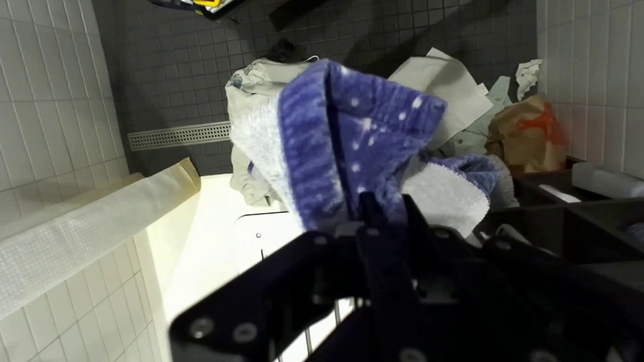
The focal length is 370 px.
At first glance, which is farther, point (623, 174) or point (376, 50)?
point (376, 50)

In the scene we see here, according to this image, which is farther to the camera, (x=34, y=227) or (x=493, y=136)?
(x=493, y=136)

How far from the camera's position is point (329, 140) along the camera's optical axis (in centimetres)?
15.8

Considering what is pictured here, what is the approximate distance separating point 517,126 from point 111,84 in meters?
1.429

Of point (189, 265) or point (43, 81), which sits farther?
point (189, 265)

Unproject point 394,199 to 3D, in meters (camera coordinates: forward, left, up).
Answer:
(0.159, -0.031, -0.008)

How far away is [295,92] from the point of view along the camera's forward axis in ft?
0.528

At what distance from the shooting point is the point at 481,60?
1284 mm

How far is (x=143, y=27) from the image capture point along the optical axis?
1350 millimetres

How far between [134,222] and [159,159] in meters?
0.530

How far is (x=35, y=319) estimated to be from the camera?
3.289 ft

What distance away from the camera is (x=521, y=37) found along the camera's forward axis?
4.121 feet

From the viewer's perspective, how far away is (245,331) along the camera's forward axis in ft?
0.280

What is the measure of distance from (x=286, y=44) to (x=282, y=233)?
0.747 m

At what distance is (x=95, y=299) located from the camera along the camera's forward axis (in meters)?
1.215

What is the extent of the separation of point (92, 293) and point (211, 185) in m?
0.541

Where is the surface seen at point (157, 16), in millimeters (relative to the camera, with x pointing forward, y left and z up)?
(1339, 598, 598)
